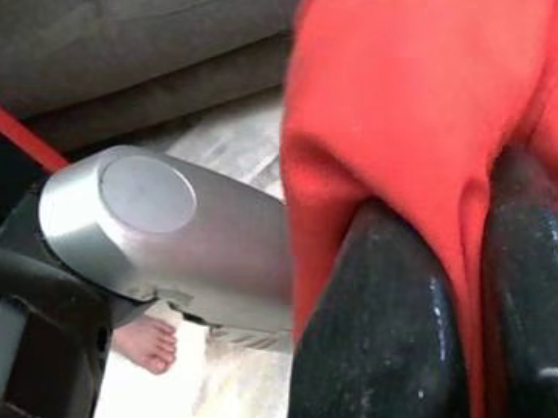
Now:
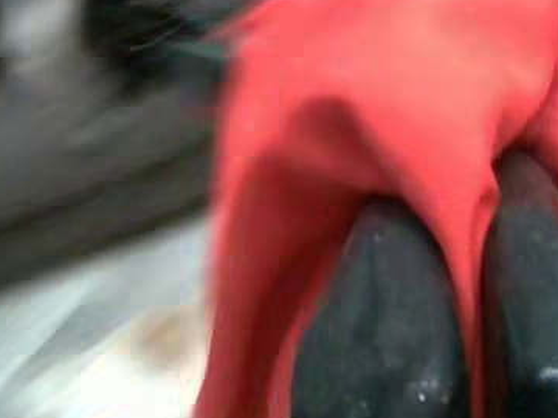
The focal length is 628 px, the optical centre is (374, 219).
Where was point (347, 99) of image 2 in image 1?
moved
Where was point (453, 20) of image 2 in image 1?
moved
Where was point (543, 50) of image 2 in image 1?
moved
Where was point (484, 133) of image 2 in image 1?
moved
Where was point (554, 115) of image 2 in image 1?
moved
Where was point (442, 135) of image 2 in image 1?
moved
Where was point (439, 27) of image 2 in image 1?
moved
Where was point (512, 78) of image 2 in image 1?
moved
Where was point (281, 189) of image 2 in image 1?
moved
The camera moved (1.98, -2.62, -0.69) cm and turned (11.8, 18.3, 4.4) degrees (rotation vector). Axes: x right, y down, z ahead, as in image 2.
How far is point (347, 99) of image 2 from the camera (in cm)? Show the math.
Match in image 1: it moved, so can't triangulate
Depth by eye: about 7.2 cm
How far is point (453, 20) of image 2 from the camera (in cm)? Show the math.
Match in image 1: it moved, so can't triangulate
Depth by eye: about 9.2 cm
